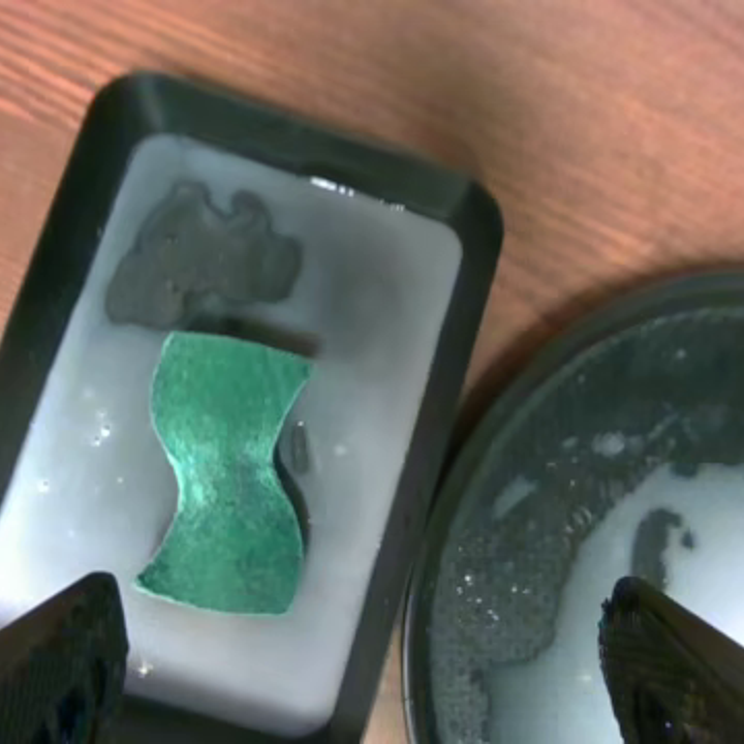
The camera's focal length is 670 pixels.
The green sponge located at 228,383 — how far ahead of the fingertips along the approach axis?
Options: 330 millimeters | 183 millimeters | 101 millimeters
183 millimeters

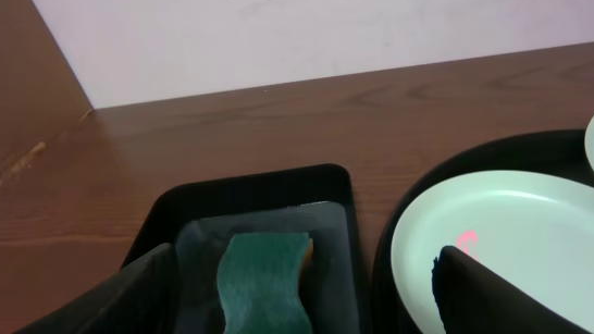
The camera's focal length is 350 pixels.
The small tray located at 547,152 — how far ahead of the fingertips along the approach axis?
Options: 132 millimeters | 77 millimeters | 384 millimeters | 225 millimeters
225 millimeters

